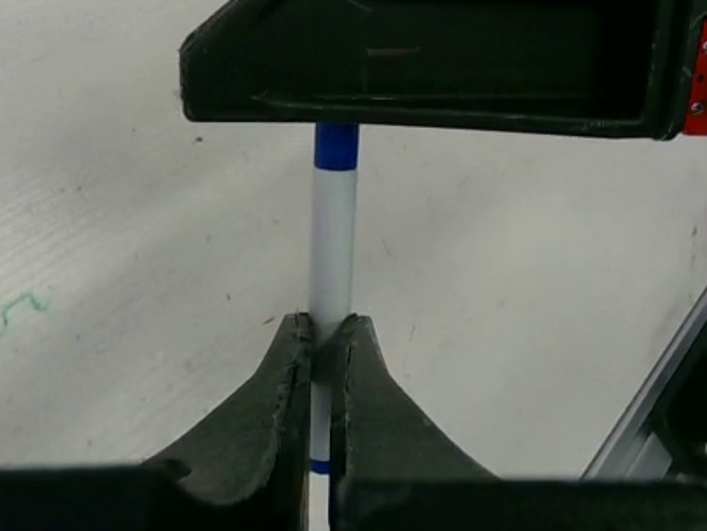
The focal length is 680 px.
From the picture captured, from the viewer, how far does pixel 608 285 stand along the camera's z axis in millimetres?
400

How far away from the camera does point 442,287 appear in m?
0.341

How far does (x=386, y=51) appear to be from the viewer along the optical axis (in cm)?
11.4

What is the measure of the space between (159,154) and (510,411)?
0.685ft

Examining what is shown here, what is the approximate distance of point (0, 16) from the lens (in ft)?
0.864

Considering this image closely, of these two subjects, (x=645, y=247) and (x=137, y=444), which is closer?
(x=137, y=444)

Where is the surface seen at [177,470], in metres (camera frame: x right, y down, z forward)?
(-0.018, 0.021, 0.073)

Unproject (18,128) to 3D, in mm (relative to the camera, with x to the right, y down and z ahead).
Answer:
(-127, -52, 259)

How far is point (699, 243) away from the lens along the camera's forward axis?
45.3cm

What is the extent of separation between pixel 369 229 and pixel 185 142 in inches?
3.70

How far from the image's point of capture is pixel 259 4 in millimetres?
110

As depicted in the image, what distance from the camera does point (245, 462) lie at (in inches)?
3.05

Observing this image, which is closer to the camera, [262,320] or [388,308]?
[262,320]

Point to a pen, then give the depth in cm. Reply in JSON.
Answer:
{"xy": [332, 247], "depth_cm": 14.3}

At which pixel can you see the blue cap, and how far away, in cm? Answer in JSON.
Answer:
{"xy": [336, 147], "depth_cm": 13.7}

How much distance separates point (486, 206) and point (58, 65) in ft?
0.715

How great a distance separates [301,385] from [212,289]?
7.28 inches

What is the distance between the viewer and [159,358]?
0.880 feet
